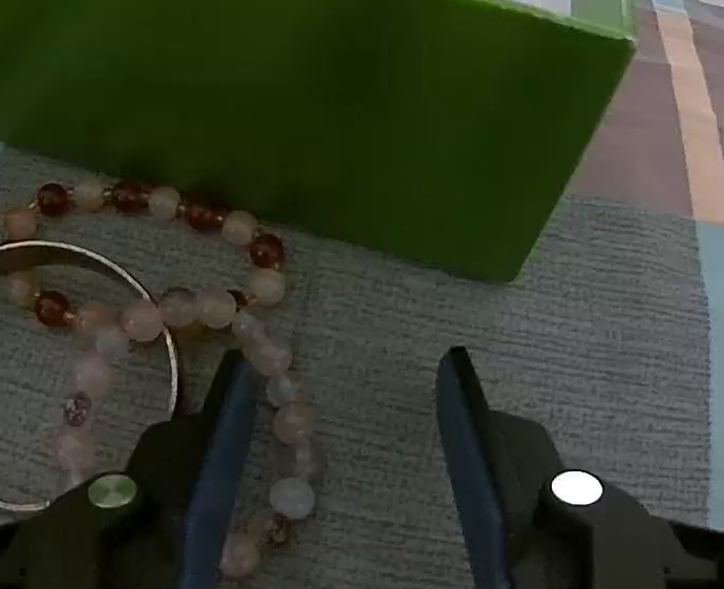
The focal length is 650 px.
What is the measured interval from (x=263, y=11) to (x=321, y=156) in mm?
36

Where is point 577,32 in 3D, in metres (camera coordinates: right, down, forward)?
(0.033, -0.038, 0.088)

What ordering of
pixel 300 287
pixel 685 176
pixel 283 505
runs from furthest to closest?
pixel 685 176 → pixel 300 287 → pixel 283 505

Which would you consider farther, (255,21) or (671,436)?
(671,436)

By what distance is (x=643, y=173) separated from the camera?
177mm

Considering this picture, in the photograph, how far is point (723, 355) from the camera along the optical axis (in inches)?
5.90

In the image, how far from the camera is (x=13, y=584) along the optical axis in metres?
0.07

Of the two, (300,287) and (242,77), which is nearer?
(242,77)

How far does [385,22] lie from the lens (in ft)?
0.31

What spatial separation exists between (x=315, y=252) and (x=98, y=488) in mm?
87

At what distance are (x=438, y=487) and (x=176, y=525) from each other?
6.8 centimetres

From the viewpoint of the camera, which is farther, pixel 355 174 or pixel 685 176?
pixel 685 176

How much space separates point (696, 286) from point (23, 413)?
0.556 feet

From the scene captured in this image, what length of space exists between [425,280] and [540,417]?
42 millimetres

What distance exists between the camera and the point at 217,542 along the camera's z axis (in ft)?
0.28

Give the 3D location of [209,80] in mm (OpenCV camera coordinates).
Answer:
(-29, -40, 116)

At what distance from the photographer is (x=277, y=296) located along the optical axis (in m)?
0.15

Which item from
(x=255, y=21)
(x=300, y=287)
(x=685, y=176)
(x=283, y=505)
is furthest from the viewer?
(x=685, y=176)

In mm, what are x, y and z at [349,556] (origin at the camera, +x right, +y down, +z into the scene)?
(-2, 52, 121)

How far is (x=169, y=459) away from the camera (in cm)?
8.6

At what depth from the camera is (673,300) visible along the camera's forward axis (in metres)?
0.16

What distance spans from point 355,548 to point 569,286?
0.267 ft

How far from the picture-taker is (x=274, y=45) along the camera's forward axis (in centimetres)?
10.5
